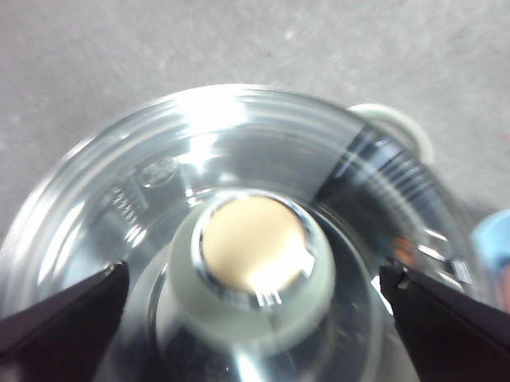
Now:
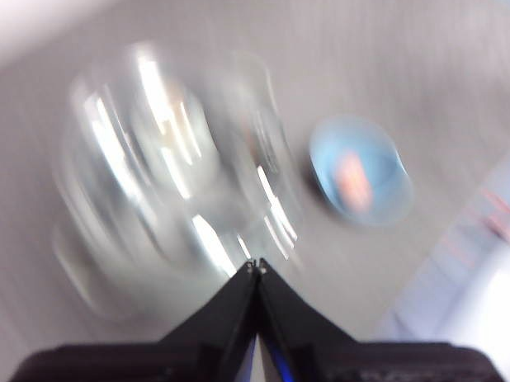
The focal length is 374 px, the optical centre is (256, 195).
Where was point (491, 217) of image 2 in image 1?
out of view
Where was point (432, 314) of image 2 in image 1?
out of view
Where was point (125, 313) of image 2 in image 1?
out of view
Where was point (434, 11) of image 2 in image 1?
out of view
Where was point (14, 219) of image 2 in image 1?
out of view
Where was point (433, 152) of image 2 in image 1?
out of view
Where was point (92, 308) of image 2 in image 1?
out of view
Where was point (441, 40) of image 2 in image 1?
out of view
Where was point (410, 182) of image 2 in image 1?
out of view
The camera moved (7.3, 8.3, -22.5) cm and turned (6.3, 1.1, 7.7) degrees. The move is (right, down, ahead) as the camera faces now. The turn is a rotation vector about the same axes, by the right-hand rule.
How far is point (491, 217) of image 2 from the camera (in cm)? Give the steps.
In image 1: out of view, so can't triangulate
Estimated depth ≈ 53.0 cm
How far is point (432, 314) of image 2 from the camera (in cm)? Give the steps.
In image 1: out of view, so can't triangulate
Estimated depth ≈ 46.0 cm
